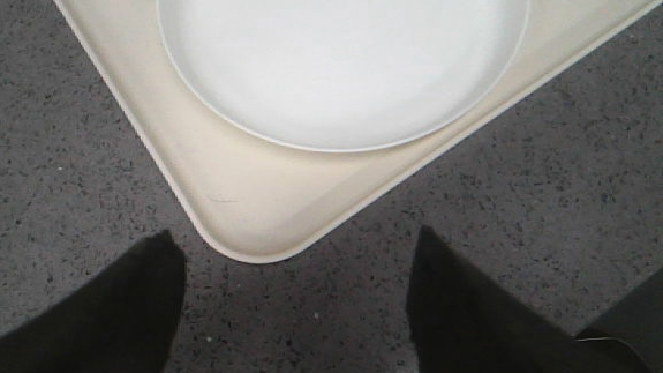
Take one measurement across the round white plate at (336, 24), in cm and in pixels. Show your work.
Real size ≈ 17.8 cm
Edge pixels: (160, 24), (525, 24)
Apparent size = 525 - 160 = 365 px
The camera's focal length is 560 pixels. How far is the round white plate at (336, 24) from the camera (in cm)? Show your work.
Distance = focal length · real size / apparent size = 560 · 17.8 / 365 = 27.3 cm
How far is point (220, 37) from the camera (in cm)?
29.6
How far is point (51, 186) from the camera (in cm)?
27.3
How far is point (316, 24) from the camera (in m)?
0.29
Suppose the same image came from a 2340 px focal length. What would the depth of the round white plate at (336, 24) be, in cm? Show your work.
Distance = focal length · real size / apparent size = 2340 · 17.8 / 365 = 114.1 cm
